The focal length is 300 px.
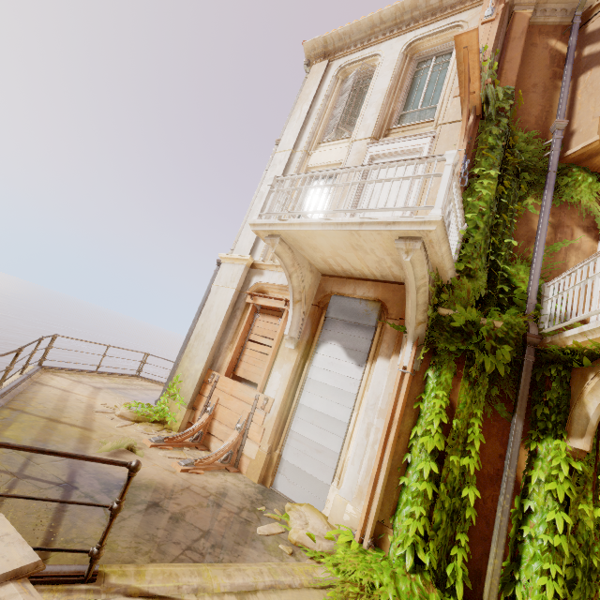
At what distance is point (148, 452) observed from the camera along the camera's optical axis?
5.61m

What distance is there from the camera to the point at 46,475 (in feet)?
12.7

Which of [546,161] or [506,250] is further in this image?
[546,161]

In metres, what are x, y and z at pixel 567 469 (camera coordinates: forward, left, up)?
(4.10, -3.66, -2.31)

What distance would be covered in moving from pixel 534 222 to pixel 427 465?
4959mm

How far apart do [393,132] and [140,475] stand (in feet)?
30.4

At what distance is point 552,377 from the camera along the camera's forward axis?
465cm

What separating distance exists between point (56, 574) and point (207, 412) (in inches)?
182

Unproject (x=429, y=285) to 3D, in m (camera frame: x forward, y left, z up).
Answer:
(4.72, -2.04, 0.23)

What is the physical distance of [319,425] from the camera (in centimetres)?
593

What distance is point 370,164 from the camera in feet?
16.3

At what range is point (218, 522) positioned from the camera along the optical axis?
13.7 ft

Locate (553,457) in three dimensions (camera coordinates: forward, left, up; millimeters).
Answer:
(4328, -3659, -2266)

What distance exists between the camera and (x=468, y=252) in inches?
217

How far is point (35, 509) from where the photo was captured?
322 cm

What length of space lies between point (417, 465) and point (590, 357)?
9.42 feet

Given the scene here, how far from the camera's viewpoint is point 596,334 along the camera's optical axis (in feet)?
12.2

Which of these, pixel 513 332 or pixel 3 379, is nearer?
pixel 513 332

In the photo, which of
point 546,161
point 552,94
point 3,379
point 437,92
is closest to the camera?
point 3,379

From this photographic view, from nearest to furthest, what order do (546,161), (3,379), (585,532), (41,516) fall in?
1. (41,516)
2. (585,532)
3. (3,379)
4. (546,161)

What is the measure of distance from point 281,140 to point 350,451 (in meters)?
9.24

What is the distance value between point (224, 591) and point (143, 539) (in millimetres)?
1078

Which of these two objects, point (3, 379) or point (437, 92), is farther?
point (437, 92)
